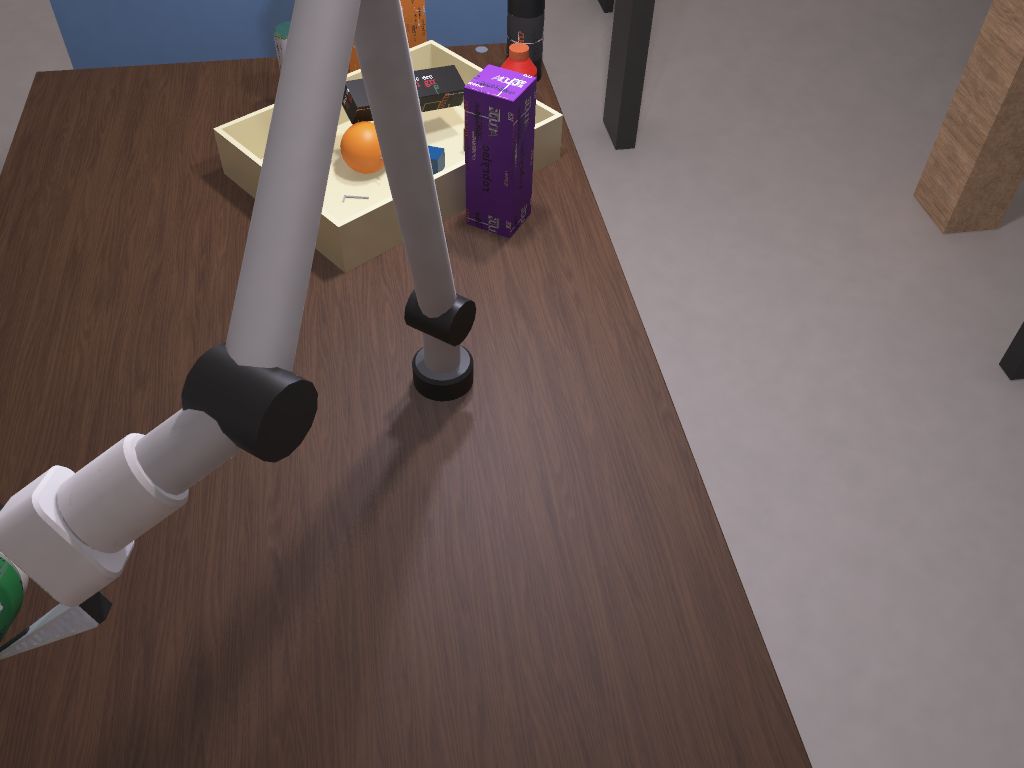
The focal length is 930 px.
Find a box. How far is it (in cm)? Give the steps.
Position in the image: (499, 149)
Edges: (494, 232), (501, 68)
Apparent size = √((501 − 494)² + (232 − 68)²) = 164 px
True size ≈ 21.9 cm
Distance from the camera = focal length × true size / apparent size = 930 × 21.9 / 164 = 124.2 cm
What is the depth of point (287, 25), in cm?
140.0
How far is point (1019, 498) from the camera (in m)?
2.008
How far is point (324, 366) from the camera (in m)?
1.105
